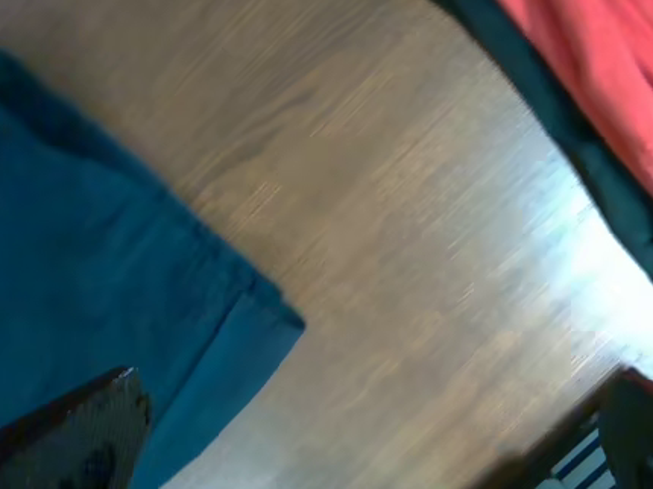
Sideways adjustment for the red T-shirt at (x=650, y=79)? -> 180 mm to the right
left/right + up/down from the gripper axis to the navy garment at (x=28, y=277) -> 250 mm to the left and 116 mm down
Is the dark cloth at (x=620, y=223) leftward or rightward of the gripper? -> Right
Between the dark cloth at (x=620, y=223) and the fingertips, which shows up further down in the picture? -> The fingertips
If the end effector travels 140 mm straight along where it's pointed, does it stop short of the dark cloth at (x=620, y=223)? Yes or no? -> Yes
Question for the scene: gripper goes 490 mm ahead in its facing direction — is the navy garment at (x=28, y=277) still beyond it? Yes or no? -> No
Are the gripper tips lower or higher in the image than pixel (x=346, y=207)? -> Lower
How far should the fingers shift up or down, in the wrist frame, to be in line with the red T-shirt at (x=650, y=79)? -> 18 mm up
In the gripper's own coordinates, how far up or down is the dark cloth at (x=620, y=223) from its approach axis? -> 85 mm down
